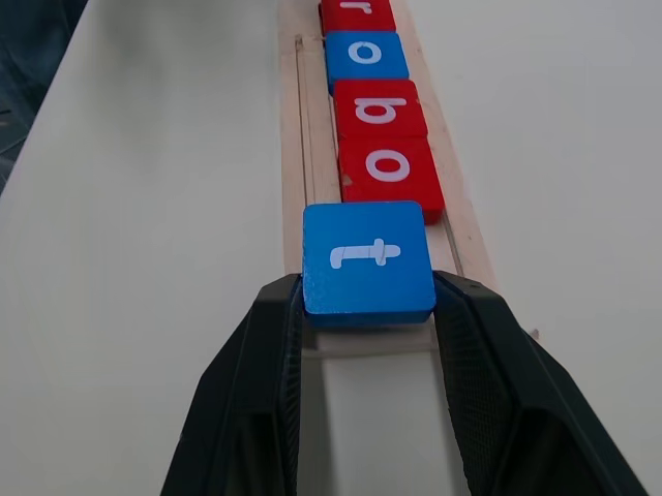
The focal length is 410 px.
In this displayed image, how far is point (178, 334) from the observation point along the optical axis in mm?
118

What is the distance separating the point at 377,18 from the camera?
0.177 meters

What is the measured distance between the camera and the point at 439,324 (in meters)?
0.094

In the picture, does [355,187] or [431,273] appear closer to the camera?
[431,273]

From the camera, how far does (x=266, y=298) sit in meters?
0.082

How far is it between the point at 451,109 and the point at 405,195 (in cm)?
6.3

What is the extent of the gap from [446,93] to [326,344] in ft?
0.400

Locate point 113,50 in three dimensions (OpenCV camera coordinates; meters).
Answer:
(-0.096, -0.089, 0.182)

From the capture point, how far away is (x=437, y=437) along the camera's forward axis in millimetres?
105

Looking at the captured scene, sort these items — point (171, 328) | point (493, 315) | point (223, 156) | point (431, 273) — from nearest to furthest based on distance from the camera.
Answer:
1. point (493, 315)
2. point (431, 273)
3. point (171, 328)
4. point (223, 156)

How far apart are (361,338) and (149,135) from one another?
0.112m

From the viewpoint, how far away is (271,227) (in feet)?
0.443

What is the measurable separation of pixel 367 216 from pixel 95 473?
93mm

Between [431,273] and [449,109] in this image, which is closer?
[431,273]

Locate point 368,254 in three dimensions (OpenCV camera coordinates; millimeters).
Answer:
(10, 2, 98)

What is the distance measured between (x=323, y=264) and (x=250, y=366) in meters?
0.037

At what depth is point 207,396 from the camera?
0.063 m

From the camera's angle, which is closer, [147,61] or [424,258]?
[424,258]

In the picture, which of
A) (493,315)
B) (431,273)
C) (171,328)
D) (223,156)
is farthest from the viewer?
(223,156)

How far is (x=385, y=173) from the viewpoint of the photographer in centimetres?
13.3

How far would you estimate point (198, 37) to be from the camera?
18.7 cm

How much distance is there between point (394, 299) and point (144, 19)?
7.41 inches

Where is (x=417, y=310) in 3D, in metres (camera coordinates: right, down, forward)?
(0.021, 0.014, 0.092)
